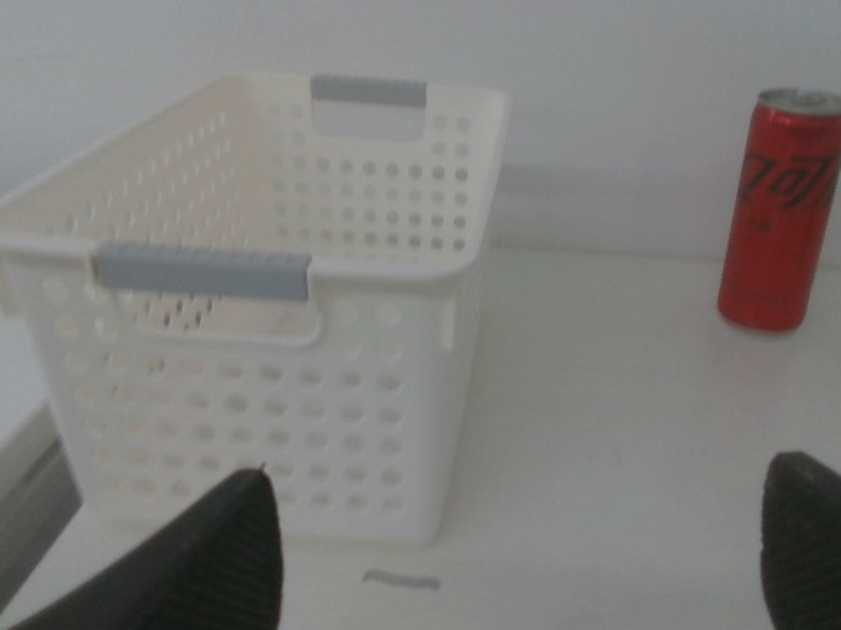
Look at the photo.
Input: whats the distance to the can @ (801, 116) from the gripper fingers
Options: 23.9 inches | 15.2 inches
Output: 15.2 inches
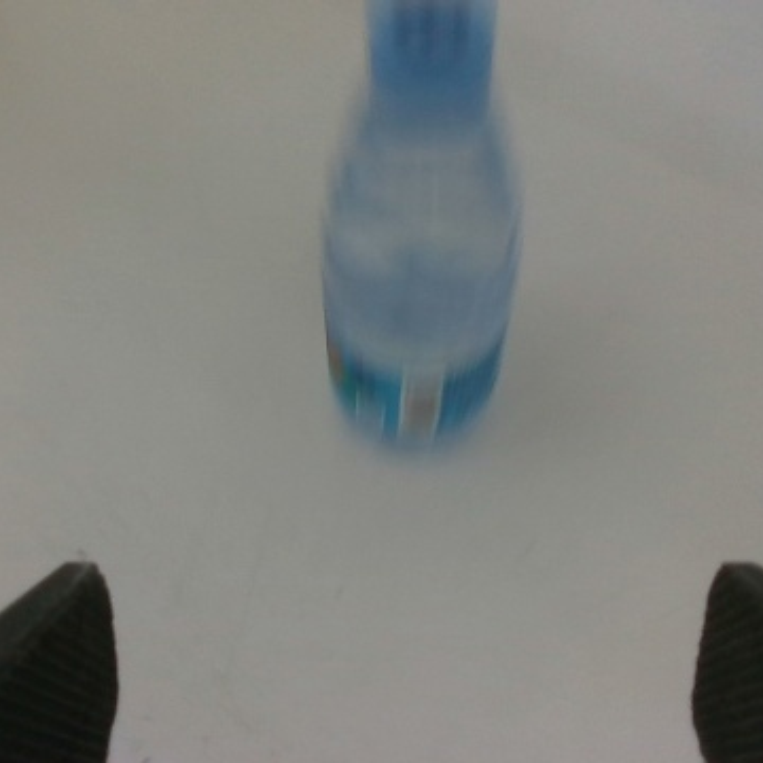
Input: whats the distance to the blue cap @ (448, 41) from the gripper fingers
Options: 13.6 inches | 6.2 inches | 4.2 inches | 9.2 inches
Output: 6.2 inches
